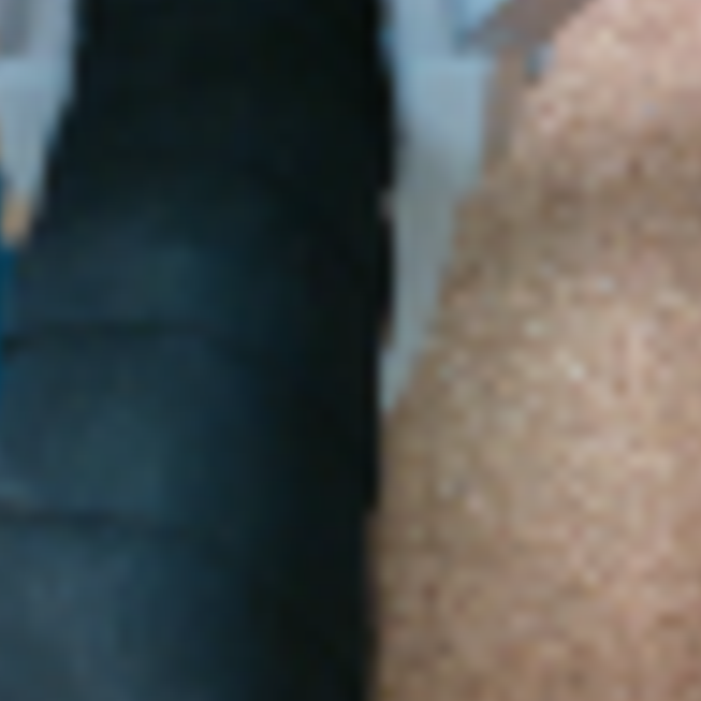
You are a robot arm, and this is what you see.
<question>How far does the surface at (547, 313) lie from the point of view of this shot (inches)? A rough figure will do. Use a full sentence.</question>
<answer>The surface at (547, 313) is at a depth of 12 inches.</answer>
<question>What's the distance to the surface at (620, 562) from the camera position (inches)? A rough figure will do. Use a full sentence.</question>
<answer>The distance from the camera to the surface at (620, 562) is 11 inches.</answer>
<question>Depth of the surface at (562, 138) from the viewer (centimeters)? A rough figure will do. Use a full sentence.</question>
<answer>Relative to the camera, the surface at (562, 138) sits at a depth of 33 centimeters.</answer>
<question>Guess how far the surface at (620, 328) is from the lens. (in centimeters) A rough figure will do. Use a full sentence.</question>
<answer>The estimated depth of the surface at (620, 328) from the camera is 30 centimeters.</answer>
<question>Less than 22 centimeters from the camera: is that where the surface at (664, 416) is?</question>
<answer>No.</answer>
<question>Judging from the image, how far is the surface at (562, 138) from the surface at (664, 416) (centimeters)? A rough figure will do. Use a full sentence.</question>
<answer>The surface at (562, 138) and the surface at (664, 416) sit about 8 centimeters from each other.</answer>
